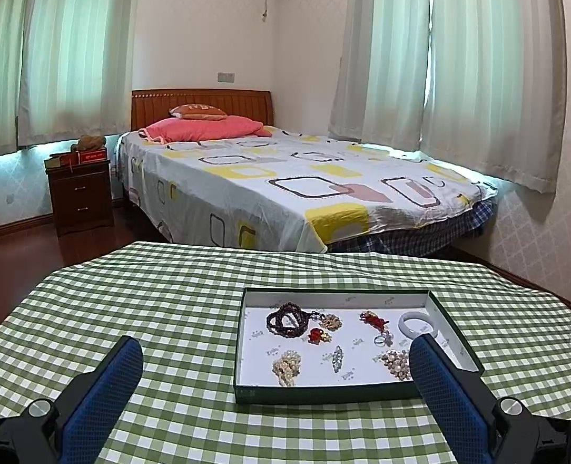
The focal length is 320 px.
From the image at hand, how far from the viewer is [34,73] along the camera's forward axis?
152.2 centimetres

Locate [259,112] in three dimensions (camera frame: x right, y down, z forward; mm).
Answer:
(-237, -1136, 2945)

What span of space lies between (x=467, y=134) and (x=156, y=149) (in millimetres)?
1767

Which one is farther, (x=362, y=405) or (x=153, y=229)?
(x=153, y=229)

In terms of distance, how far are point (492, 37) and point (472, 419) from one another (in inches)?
78.15

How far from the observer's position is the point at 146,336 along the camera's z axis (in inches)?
16.83

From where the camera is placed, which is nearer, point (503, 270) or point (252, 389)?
point (252, 389)

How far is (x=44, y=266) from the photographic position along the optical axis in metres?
1.485

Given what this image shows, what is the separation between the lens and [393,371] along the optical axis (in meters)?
0.393

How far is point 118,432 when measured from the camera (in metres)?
0.272

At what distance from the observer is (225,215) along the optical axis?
40.04 inches

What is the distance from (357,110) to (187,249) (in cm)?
183.4

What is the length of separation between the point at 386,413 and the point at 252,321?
0.245m

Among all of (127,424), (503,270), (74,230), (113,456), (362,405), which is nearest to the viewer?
(113,456)

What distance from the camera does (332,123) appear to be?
2402mm

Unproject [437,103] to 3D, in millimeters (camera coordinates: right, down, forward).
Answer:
(917, -780, 1699)

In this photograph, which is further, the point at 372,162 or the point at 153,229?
the point at 153,229

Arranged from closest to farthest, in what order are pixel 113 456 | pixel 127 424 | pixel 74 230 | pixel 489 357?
pixel 113 456, pixel 127 424, pixel 489 357, pixel 74 230

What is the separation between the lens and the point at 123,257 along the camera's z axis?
0.674 metres

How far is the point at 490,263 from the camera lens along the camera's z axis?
1.686 meters

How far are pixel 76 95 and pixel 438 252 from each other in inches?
97.95

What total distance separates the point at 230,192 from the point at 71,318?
25.26 inches

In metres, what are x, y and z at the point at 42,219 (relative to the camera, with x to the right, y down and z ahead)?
(-1.861, -0.126, 1.995)
